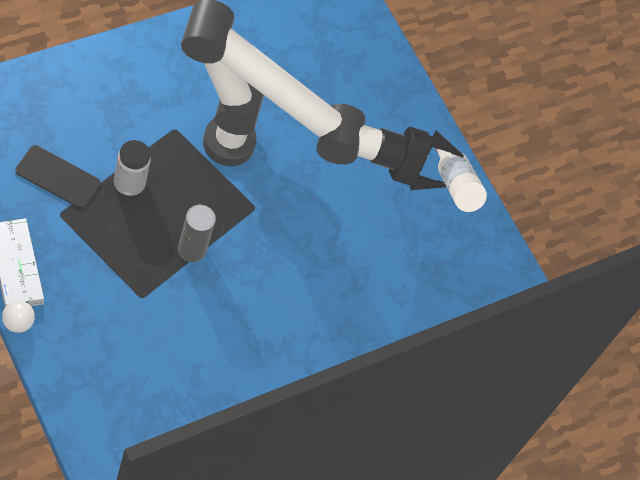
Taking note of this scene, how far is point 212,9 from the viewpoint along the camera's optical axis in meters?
2.95

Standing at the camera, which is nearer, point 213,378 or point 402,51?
point 213,378

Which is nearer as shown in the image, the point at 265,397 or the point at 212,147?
the point at 265,397

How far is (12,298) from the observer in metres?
3.01

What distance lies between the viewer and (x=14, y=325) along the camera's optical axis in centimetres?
297.1

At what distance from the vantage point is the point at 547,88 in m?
4.41

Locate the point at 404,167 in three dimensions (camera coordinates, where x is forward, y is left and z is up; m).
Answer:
(3.134, -0.157, 0.134)

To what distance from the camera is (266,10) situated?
344.3 centimetres

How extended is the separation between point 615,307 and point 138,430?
0.86 meters

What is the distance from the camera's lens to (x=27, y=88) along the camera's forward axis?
127.89 inches

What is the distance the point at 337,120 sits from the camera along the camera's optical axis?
121.12 inches

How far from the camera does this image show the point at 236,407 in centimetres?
246.9

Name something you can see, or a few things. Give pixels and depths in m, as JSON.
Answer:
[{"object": "can", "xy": [196, 233], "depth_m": 3.040}, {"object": "phone", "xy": [57, 176], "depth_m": 3.162}]

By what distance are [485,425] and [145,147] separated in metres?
0.85

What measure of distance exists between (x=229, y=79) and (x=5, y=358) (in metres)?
1.06

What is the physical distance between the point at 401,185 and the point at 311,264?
0.26 meters

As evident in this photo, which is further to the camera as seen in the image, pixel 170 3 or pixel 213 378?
pixel 170 3

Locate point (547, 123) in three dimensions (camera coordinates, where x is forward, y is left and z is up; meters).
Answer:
(4.362, -0.587, 0.301)
